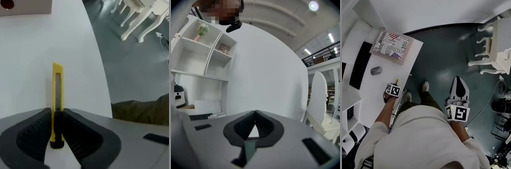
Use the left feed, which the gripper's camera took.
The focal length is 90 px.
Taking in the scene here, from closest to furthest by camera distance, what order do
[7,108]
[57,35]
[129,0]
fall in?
[7,108]
[57,35]
[129,0]

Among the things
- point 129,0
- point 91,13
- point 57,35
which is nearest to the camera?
point 57,35

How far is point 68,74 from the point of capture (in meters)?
0.12

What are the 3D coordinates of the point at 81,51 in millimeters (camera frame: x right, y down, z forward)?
(-4, -49, 139)

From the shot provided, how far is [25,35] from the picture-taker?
11.1 centimetres

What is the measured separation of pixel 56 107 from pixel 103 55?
1.13m

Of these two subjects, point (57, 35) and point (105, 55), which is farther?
point (105, 55)

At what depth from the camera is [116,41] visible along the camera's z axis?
4.080 feet

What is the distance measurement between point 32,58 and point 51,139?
4.36 inches

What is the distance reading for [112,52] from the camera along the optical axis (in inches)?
46.63

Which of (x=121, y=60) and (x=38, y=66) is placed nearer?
(x=38, y=66)

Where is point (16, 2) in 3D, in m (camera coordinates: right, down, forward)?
(-0.103, -0.131, 0.087)

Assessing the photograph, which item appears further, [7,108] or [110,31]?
[110,31]

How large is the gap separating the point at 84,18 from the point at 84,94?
146mm

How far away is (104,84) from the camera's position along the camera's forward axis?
14.2 centimetres

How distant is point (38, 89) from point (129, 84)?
1236 millimetres

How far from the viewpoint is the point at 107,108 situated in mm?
136

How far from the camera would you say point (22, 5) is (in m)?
0.10

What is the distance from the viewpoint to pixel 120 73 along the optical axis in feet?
3.82

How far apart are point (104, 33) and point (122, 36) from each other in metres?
0.27

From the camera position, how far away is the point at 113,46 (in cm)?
121.2

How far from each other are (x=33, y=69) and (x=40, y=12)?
113mm

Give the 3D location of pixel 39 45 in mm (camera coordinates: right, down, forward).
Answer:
(-64, -56, 117)
